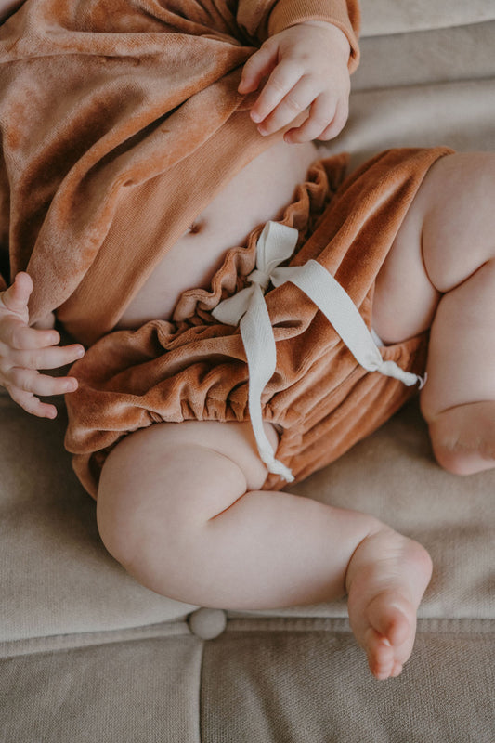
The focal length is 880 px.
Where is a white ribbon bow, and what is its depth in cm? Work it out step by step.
Location: (262, 328)
Edge pixels: (277, 222), (292, 480)
Size in pixels = sqrt((292 - 277)**2 + (480 - 222)**2) = 258 px
True size ~ 14.4 cm
Distance = focal length * true size / size in pixels = 880 * 14.4 / 258 = 49.1 cm
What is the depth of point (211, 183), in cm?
50.0
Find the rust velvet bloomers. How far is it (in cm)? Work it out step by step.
Location: (300, 332)
Edge pixels: (77, 474), (450, 150)
Size in pixels = sqrt((450 - 77)**2 + (474 - 150)**2) = 494 px
True size ~ 28.6 cm
Distance = focal length * true size / size in pixels = 880 * 28.6 / 494 = 50.9 cm
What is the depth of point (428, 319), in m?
0.517
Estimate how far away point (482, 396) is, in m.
0.491
